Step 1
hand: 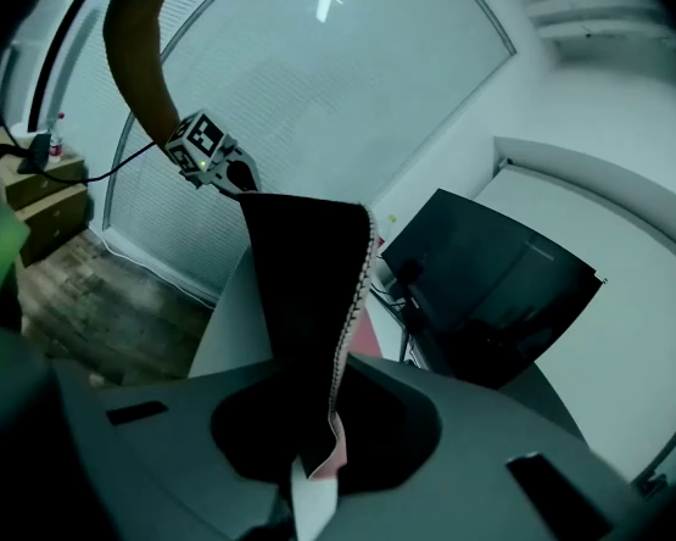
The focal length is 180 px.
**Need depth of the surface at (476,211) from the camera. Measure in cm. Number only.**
47.5

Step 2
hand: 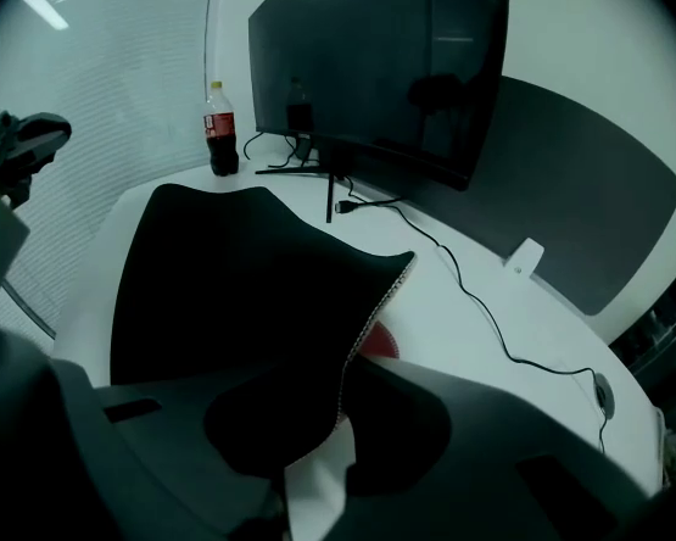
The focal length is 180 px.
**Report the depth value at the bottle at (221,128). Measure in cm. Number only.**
34.1

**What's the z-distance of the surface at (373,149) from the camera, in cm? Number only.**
22.2

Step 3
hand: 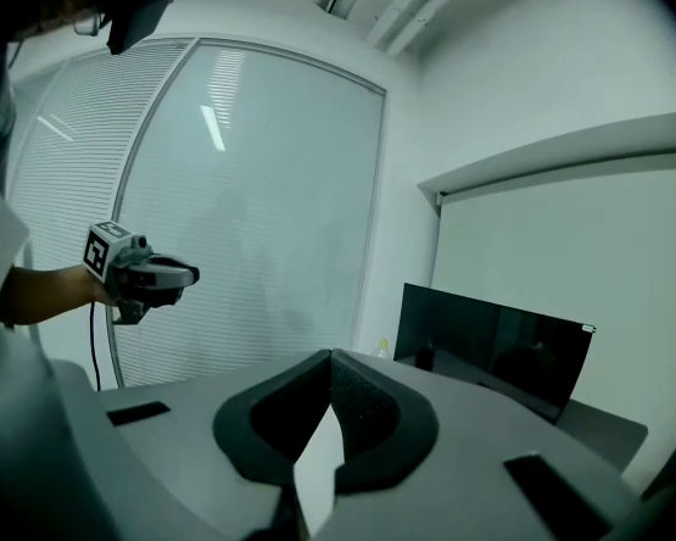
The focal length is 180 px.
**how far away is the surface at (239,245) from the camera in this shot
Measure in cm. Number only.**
66.1

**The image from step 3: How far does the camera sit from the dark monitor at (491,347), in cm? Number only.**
37.9

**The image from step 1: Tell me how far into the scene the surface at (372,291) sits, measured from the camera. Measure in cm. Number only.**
68.0

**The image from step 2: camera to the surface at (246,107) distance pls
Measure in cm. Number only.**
51.4

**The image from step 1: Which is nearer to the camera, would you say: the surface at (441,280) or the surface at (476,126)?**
surface at (441,280)

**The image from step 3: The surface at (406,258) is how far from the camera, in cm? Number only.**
95.3

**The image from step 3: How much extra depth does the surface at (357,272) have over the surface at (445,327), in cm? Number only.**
32.8

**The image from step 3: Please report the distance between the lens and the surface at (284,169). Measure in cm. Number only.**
69.7

